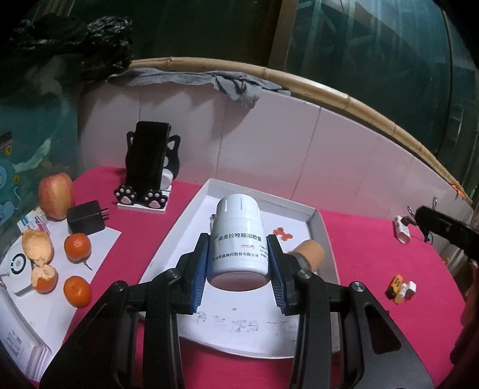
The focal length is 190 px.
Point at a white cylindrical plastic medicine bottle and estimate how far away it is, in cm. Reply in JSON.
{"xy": [238, 239], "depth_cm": 9.6}
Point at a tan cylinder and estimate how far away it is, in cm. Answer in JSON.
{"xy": [310, 253], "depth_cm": 24.9}
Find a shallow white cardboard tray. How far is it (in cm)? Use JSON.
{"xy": [192, 209], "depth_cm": 32.1}
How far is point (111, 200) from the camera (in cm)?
31.1
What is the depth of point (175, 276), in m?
0.074
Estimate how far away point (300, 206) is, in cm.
38.8
